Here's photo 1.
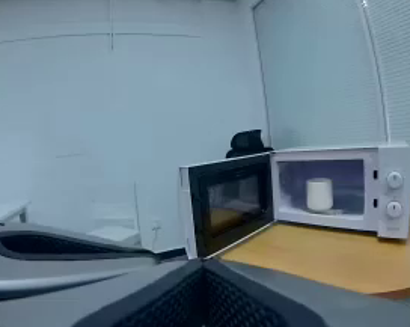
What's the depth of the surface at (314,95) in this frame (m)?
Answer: roughly 1.6 metres
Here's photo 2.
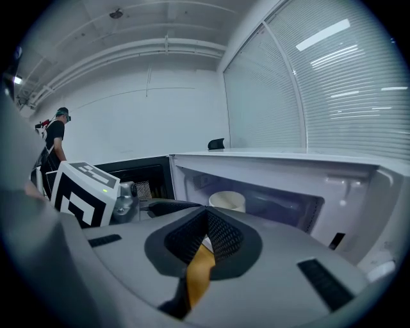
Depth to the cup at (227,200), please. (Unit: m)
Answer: roughly 0.2 metres
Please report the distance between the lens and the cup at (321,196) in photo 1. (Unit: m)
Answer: roughly 0.7 metres
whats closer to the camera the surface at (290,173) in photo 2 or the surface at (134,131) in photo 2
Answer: the surface at (290,173) in photo 2
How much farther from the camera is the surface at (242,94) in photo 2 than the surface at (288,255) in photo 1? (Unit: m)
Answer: 0.6 metres
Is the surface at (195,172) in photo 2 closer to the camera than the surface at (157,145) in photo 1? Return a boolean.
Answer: true
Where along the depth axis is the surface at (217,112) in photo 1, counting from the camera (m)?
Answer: roughly 2.3 metres
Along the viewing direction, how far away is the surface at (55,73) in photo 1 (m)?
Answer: roughly 1.8 metres
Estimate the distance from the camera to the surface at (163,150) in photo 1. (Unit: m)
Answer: roughly 2.1 metres
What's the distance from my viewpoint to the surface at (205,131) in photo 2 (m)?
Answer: roughly 1.8 metres
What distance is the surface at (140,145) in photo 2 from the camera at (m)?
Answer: roughly 1.5 metres
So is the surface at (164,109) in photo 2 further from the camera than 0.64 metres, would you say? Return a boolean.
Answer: true
